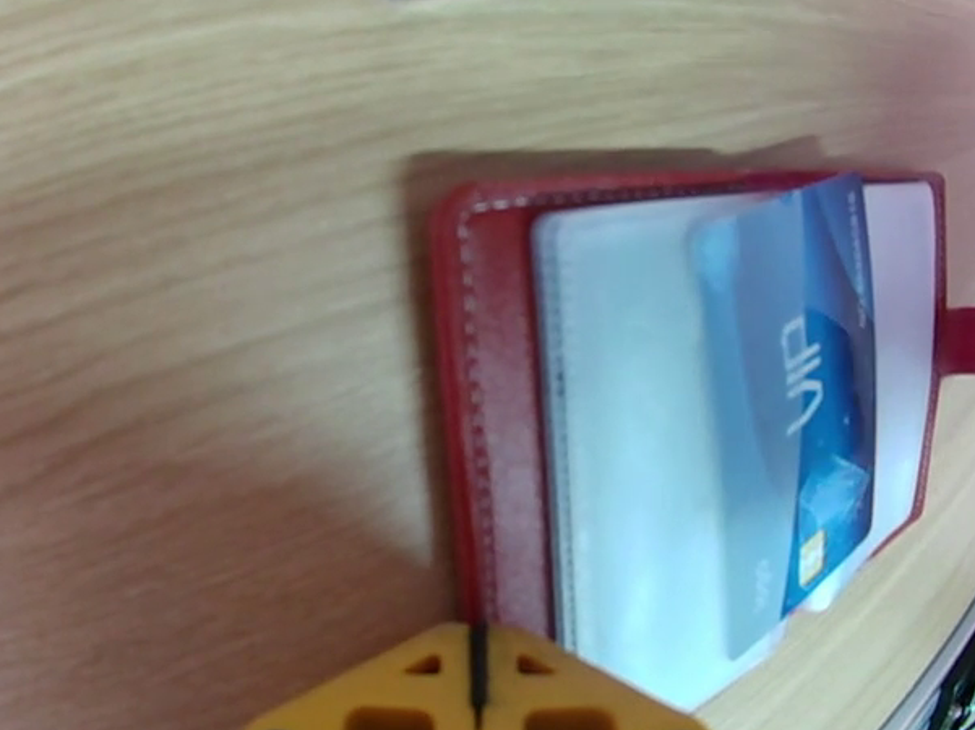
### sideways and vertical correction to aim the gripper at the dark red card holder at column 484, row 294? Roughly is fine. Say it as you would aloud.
Zero centimetres to the left, five centimetres up.

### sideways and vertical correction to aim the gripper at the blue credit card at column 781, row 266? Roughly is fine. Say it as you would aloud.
Five centimetres to the right, four centimetres up.

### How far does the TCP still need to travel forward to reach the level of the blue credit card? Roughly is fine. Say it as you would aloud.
Four centimetres.

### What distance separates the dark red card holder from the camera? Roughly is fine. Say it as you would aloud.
Eight centimetres.

